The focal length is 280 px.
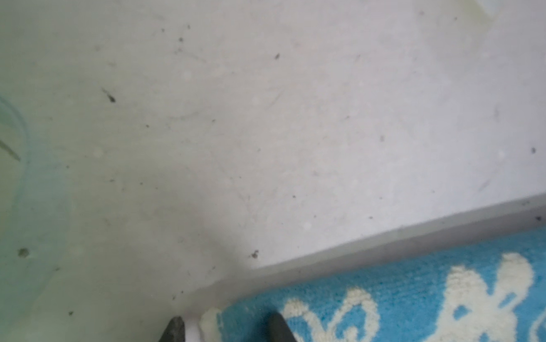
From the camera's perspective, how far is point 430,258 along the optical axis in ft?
0.39

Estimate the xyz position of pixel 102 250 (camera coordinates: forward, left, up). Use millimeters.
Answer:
(80, 54, -23)

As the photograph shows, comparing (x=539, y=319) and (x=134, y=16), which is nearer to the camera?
(x=134, y=16)

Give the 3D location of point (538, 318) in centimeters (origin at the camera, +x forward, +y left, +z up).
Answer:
(13.5, -10.7, -5.7)

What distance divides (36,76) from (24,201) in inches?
1.33

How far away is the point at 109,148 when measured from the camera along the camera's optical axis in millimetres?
77

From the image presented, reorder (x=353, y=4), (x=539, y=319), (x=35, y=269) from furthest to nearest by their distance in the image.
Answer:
(x=539, y=319) > (x=353, y=4) > (x=35, y=269)

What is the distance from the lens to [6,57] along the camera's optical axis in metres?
0.07

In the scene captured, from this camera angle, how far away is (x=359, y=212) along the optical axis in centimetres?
10.9

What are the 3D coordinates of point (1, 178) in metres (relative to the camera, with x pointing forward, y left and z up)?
(0.068, 0.077, -0.002)

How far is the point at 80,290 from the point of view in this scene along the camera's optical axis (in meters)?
0.08

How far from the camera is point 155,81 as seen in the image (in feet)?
0.26

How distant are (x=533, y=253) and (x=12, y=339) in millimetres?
184

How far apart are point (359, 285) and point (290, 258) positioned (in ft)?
0.08

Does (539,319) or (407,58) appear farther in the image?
(539,319)

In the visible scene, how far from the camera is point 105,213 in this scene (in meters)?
0.08

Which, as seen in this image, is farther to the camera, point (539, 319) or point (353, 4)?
point (539, 319)

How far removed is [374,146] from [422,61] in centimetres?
3.2

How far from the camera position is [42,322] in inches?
3.03

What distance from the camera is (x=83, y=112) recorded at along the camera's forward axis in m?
0.07

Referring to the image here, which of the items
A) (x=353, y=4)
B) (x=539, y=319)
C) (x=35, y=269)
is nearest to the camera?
(x=35, y=269)

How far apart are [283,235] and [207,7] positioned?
0.07 m

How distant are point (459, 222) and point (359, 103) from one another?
6.4 cm
